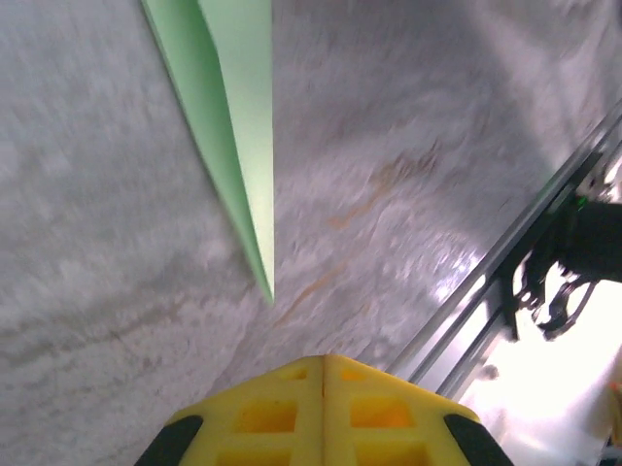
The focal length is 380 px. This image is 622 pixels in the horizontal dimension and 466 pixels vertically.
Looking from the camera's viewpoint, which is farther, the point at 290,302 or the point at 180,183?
the point at 290,302

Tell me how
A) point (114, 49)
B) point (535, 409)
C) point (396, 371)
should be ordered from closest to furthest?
1. point (114, 49)
2. point (396, 371)
3. point (535, 409)

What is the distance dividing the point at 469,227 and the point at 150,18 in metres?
0.182

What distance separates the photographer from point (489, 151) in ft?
0.704

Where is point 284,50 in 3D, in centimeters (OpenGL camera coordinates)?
(-1.0, 5.7, -11.8)

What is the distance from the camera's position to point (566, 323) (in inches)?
13.14

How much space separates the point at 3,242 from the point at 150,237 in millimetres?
30

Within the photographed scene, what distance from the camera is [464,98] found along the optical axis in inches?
7.42

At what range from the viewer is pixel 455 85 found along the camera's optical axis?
182 millimetres

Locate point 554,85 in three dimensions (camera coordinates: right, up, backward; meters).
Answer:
(0.166, 0.103, -0.262)

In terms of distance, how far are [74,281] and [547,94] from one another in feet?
0.958

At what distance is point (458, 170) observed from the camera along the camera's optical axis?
195 mm

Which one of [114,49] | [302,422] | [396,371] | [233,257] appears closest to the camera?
[302,422]

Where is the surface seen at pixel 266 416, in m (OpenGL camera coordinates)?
(-0.009, -0.035, -0.073)

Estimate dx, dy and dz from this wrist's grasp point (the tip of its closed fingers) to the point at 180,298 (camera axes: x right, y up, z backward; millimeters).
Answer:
(-40, 17, -15)

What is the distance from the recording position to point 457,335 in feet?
0.732

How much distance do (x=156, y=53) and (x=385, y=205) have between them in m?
0.101

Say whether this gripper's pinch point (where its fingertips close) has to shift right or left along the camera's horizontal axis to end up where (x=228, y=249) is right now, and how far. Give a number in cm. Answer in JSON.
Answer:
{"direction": "left", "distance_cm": 2.8}

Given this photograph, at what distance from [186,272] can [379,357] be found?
104mm

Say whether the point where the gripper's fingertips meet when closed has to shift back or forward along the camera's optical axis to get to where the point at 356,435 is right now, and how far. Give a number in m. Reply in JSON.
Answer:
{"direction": "back", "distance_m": 0.034}

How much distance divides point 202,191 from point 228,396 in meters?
0.058

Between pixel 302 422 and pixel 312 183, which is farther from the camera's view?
pixel 312 183

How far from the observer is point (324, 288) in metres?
0.145

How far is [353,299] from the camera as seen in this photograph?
156 mm

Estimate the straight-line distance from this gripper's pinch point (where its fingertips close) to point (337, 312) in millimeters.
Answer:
59

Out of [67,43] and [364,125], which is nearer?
[67,43]

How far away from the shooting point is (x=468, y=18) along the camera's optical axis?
0.593 feet
